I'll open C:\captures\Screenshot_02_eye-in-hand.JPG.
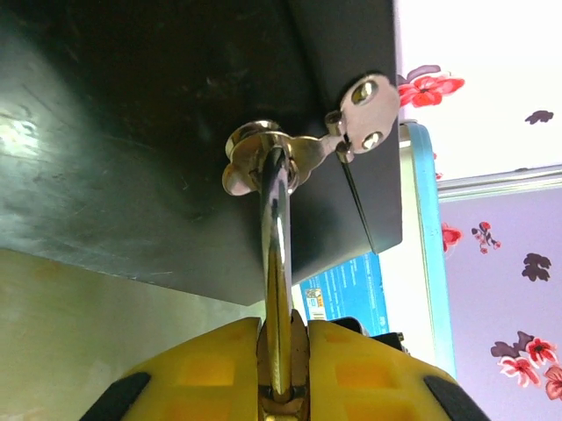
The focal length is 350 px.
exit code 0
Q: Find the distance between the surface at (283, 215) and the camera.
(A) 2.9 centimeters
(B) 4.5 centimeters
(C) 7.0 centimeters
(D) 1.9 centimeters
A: (C)
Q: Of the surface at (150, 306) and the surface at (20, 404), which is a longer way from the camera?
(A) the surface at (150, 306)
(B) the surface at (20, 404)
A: (A)
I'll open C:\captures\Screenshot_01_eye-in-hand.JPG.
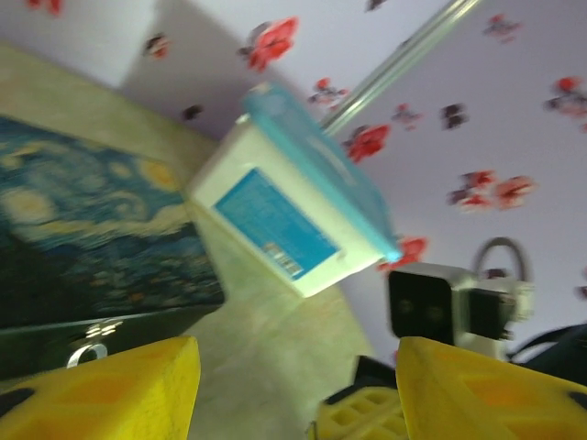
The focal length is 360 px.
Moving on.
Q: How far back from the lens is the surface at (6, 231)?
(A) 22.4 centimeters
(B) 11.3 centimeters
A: (A)
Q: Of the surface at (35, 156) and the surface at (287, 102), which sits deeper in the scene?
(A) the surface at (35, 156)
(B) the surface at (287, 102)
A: (B)
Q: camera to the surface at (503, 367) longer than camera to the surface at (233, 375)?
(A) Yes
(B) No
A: (B)
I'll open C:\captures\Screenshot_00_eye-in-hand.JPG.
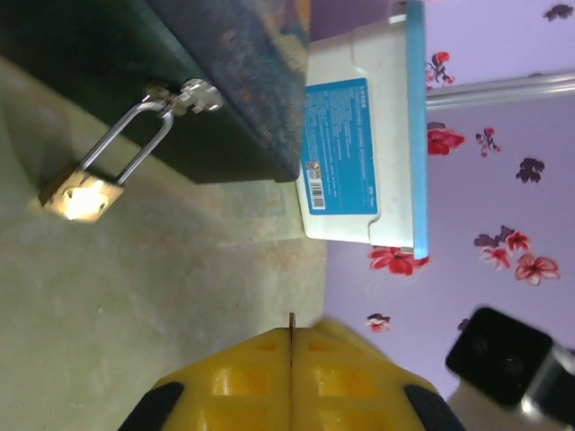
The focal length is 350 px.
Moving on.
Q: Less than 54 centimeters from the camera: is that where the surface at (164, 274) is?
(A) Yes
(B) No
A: (A)
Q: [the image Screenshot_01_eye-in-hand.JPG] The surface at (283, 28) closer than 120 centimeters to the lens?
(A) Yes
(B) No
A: (A)
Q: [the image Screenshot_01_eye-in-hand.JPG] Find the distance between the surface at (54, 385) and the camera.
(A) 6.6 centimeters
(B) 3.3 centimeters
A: (A)
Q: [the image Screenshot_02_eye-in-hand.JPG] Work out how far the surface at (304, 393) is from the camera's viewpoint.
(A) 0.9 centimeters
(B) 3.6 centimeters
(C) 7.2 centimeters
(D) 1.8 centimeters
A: (C)
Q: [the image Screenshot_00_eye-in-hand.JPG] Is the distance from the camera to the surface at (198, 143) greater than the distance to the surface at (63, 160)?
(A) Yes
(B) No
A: (A)
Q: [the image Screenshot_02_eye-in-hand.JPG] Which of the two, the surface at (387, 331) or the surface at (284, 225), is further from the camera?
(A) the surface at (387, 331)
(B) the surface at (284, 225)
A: (A)
